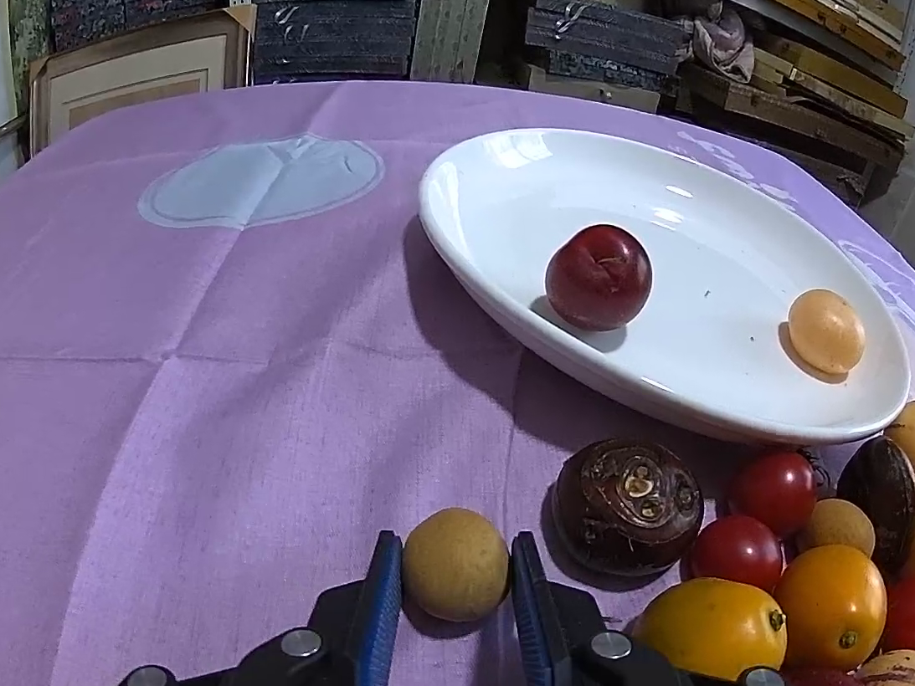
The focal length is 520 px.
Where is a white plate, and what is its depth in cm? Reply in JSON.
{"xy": [703, 361], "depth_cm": 19.5}
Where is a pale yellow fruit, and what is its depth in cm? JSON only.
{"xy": [456, 565], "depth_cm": 11.1}
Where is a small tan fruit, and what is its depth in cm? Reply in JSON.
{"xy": [838, 524], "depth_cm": 12.6}
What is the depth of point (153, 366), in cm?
17.3
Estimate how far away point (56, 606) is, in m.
0.11
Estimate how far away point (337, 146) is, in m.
0.34
